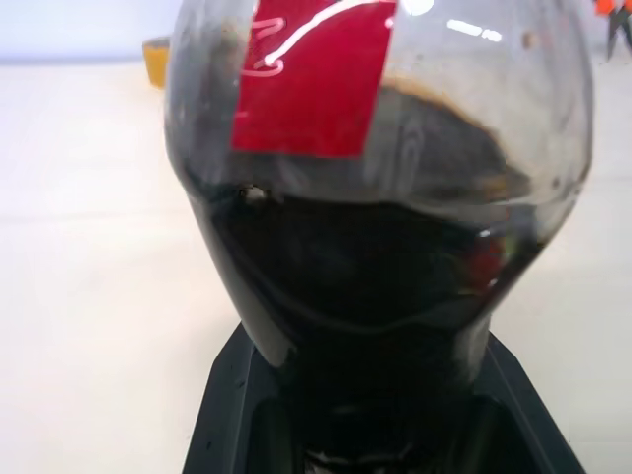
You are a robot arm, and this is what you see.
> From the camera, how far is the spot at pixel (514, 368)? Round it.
About 7 centimeters
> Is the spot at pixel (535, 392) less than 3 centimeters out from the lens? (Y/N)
N
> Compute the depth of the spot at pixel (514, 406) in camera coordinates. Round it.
About 6 centimeters
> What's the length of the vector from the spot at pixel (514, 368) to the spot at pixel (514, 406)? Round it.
About 1 centimeter
